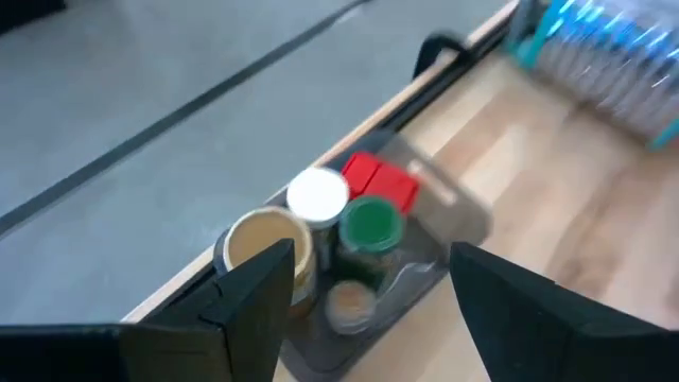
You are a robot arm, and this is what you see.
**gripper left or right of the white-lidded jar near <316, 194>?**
Right.

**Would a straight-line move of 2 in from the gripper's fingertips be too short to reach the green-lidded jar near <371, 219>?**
Yes.

